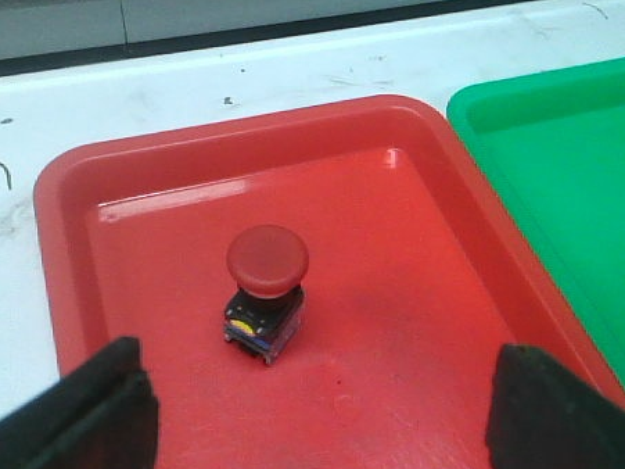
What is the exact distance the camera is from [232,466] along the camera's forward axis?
1.080 ft

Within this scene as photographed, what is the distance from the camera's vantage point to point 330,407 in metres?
0.352

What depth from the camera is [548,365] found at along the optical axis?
0.098 metres

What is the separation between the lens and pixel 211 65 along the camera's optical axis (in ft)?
1.688

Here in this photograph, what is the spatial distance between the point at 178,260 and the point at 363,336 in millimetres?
117

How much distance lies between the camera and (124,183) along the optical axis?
1.378 ft

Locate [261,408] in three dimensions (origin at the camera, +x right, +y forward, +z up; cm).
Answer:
(-2.6, 34.8, -8.9)

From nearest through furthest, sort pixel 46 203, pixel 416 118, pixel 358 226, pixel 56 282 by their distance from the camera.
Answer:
pixel 56 282, pixel 46 203, pixel 358 226, pixel 416 118

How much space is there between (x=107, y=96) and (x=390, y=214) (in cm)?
21.7

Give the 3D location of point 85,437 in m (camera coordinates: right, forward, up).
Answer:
(-0.027, 0.083, -0.024)

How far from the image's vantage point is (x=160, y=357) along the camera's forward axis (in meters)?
0.361

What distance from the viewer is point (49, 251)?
1.196 ft

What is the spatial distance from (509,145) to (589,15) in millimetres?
201

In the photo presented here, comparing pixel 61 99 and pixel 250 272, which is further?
pixel 61 99

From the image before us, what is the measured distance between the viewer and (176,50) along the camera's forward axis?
20.77 inches

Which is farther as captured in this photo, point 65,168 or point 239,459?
point 65,168

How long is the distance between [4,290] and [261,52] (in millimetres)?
262

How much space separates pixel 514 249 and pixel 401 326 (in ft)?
0.261

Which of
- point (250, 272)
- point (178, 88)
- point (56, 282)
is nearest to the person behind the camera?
point (250, 272)

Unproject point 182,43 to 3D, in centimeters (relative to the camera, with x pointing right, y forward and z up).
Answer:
(-10.0, 52.7, 14.6)

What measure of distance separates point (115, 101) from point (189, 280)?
16.3 centimetres

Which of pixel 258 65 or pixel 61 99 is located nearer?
pixel 61 99

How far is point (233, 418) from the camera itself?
1.129 ft
